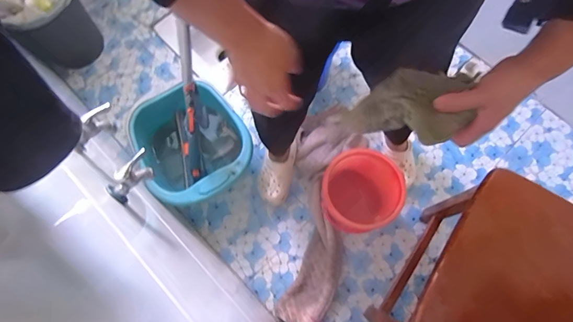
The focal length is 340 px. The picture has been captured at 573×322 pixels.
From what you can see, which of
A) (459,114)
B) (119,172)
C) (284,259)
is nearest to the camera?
(459,114)

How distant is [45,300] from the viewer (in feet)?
2.57

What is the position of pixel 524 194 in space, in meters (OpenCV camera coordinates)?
(0.452, 0.063, 0.654)

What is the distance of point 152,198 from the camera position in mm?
934

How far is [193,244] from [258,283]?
23.0 cm

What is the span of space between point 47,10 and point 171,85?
42.1 centimetres

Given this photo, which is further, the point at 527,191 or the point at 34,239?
the point at 34,239

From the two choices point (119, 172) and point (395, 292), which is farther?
point (395, 292)

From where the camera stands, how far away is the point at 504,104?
398 millimetres

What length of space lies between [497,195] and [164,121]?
3.107 feet

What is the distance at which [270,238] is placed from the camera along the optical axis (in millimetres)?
1078

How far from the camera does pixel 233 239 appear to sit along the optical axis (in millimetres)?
1089

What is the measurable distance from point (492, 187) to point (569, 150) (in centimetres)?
75.0

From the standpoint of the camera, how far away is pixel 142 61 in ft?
4.21

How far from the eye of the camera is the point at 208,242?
107.8 centimetres

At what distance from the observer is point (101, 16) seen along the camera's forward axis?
135.7 cm

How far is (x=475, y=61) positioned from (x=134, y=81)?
48.31 inches

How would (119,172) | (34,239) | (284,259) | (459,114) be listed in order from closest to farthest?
(459,114), (119,172), (34,239), (284,259)

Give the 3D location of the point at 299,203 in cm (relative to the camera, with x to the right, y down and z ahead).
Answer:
(4.4, 13.9, 112.4)

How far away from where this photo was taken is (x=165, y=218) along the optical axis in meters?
0.98

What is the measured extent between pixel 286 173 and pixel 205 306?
1.464ft

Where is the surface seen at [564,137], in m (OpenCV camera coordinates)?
(0.949, -0.079, 1.173)

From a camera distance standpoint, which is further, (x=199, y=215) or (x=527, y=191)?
(x=199, y=215)
